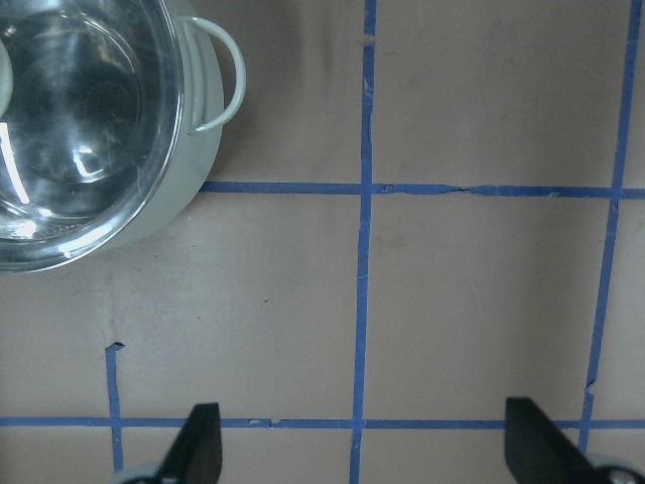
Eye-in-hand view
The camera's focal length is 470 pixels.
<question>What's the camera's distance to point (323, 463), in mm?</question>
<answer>about 483 millimetres</answer>
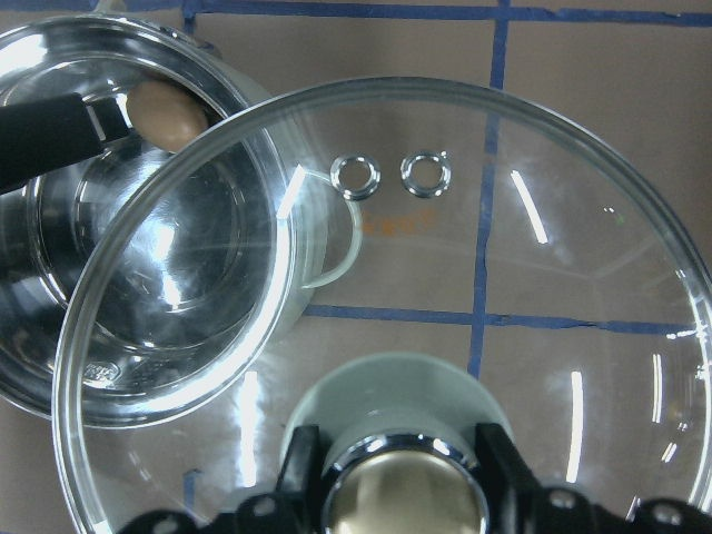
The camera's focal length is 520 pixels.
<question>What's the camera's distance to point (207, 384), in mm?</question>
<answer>about 308 millimetres</answer>
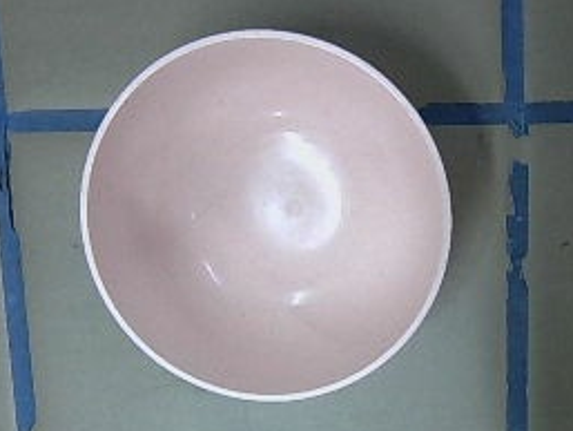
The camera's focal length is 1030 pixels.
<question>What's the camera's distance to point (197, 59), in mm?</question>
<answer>about 430 millimetres</answer>
